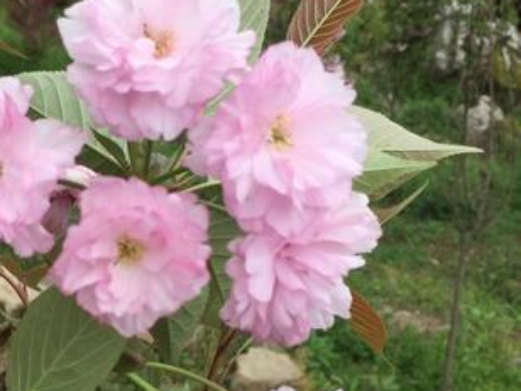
Q1. What's the real length of the cluster of pink flowers @ 290,192, longest dimension, in m? Answer in JSON.
A1. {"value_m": 0.082}

Q2. Measure the width of the cluster of pink flowers @ 290,192 from the image. Use m. Answer in JSON.
A2. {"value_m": 0.047}

